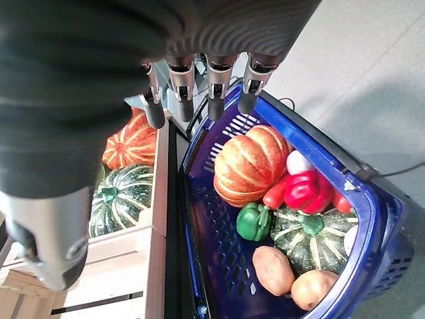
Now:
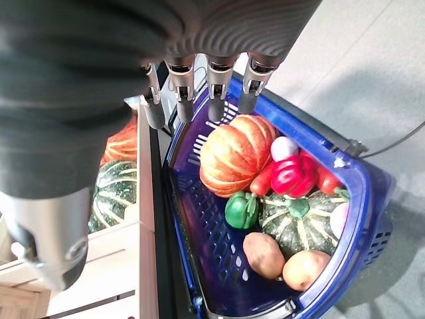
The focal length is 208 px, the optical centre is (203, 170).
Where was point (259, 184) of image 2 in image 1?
[273, 197]
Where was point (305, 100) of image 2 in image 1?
[328, 111]
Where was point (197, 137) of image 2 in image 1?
[213, 145]
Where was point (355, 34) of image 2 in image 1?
[385, 45]
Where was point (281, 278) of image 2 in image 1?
[289, 296]
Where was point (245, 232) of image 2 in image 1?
[256, 244]
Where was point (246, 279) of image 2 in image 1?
[253, 292]
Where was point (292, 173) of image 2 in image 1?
[306, 189]
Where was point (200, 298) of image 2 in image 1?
[204, 307]
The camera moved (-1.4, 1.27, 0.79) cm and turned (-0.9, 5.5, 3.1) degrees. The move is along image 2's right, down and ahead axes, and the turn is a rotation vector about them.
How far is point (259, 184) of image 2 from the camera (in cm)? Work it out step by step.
In image 1: (273, 197)
Lens distortion: small
With the camera's turn undone = (273, 197) rotated by (0.9, -5.5, -3.1) degrees = (253, 190)
Disparity in x = 253 - 259 = -6 px, too small to triangulate
Estimated depth ≈ 47.1 cm
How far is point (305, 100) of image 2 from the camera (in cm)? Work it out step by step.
In image 1: (328, 111)
Lens distortion: small
With the camera's turn undone = (328, 111) rotated by (0.9, -5.5, -3.1) degrees = (300, 105)
Disparity in x = 300 - 305 = -5 px, too small to triangulate
Estimated depth ≈ 66.8 cm
